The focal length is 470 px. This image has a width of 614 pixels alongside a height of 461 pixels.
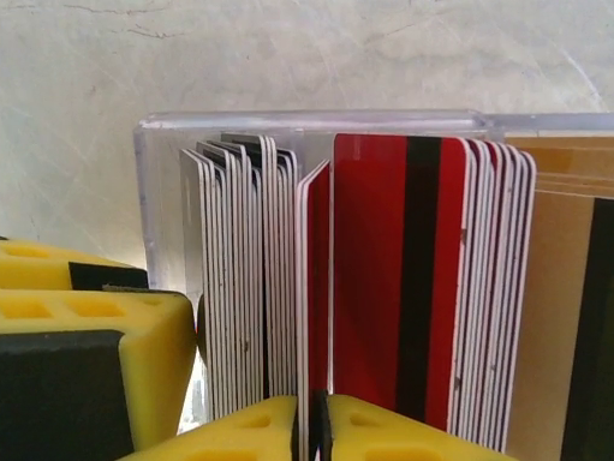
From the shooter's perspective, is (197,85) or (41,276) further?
(197,85)

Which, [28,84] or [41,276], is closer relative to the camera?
[41,276]

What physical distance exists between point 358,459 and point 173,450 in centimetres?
2.7

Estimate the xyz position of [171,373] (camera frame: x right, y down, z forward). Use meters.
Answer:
(-0.026, 0.028, 0.090)

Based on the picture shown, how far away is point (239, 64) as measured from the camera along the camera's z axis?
0.133 meters

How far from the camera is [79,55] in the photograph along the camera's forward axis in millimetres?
135

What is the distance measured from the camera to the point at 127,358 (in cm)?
7.4

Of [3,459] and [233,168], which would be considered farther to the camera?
[233,168]

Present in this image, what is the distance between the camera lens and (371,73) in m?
0.130

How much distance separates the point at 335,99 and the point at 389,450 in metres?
0.094

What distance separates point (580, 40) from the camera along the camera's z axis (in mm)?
125

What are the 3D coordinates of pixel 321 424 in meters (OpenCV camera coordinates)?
(0.003, 0.034, 0.082)

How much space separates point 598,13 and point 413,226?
0.088 metres

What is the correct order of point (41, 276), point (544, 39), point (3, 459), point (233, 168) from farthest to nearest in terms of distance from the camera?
point (544, 39)
point (41, 276)
point (233, 168)
point (3, 459)

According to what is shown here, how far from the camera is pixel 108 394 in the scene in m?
0.073

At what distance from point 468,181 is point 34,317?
76 millimetres

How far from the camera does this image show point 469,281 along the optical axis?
3.21 inches

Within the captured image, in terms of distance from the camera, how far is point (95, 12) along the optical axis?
13.3cm

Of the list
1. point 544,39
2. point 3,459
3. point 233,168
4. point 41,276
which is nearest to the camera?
point 3,459

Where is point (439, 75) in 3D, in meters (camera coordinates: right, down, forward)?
(0.036, -0.042, 0.129)

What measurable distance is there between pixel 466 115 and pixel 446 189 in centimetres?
6.0

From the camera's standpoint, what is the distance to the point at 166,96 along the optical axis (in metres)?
0.136

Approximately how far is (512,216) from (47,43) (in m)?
0.133
